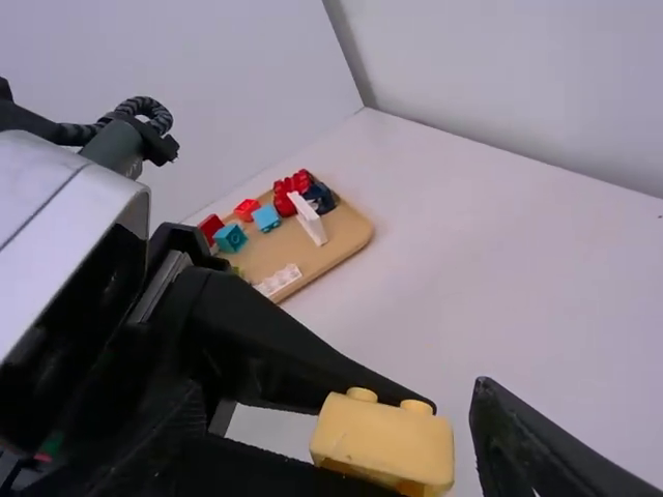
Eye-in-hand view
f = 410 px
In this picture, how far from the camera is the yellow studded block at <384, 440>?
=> 9.4 cm
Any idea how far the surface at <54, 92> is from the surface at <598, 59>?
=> 68.9 cm
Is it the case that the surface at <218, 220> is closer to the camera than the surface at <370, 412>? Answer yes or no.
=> No
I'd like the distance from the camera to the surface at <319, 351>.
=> 12.1 cm
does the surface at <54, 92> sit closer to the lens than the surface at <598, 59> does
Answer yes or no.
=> No
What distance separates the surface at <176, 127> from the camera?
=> 68.4 cm
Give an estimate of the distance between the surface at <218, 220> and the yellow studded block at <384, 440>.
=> 55.7 cm
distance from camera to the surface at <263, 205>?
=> 66.1 cm
